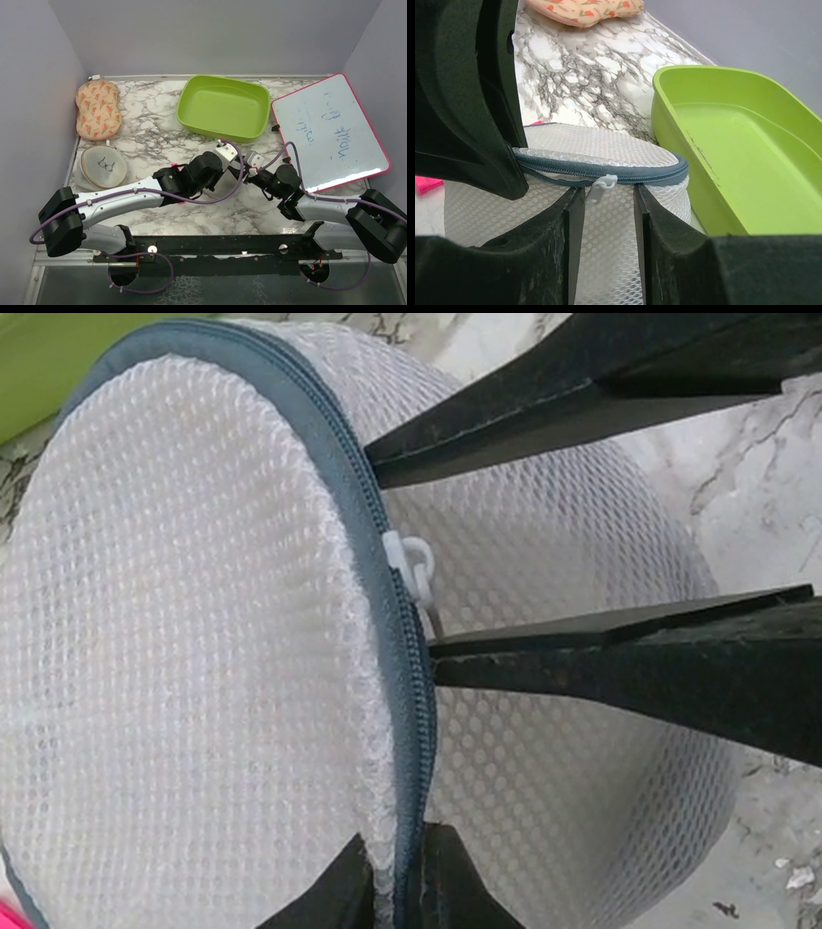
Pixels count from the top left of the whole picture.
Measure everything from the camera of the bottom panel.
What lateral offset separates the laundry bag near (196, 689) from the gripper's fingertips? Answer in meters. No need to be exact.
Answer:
0.04 meters left.
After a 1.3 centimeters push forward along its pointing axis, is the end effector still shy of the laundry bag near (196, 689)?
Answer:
Yes.
